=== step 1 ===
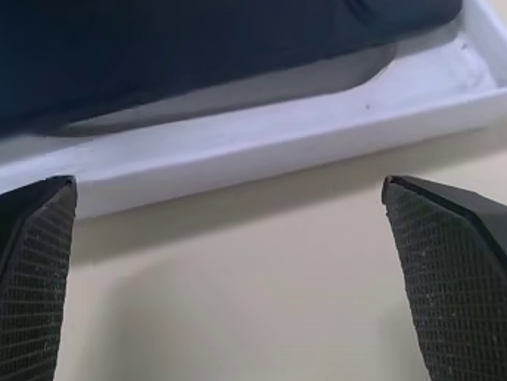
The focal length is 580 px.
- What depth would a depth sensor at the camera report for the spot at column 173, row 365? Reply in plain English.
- I'd say 0.127 m.
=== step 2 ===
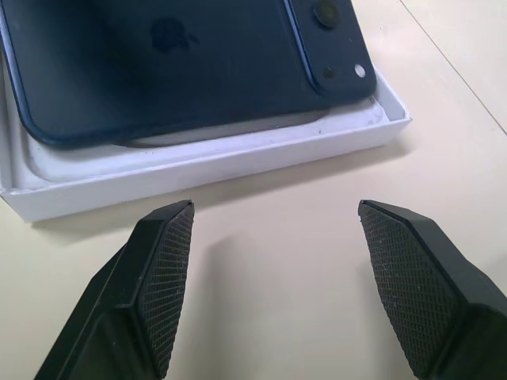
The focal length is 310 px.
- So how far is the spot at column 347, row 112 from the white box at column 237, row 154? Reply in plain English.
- It comes to 0.081 m.
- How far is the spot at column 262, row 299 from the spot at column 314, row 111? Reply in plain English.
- Best guess: 0.096 m.
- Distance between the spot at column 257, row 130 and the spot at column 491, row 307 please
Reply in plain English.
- Straight line: 0.111 m.
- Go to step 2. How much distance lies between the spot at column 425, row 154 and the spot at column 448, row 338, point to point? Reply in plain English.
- roughly 0.156 m
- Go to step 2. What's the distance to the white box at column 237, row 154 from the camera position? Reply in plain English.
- The depth is 0.123 m.
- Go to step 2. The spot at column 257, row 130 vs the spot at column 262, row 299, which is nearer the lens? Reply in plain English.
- Should be the spot at column 262, row 299.
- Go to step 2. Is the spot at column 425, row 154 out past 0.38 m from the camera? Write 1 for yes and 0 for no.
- 0
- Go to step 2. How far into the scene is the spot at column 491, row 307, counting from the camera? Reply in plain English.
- 0.055 m from the camera.
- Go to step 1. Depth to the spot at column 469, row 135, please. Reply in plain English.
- Depth: 0.192 m.
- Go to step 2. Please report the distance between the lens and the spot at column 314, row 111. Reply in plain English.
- Its depth is about 0.160 m.
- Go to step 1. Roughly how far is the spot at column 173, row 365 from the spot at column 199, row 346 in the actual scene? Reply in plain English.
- Roughly 0.008 m.
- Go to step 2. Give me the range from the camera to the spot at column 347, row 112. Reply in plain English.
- Around 0.171 m.
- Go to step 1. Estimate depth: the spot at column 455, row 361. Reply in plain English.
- Close to 0.083 m.
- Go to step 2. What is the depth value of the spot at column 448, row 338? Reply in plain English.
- Its depth is about 0.059 m.
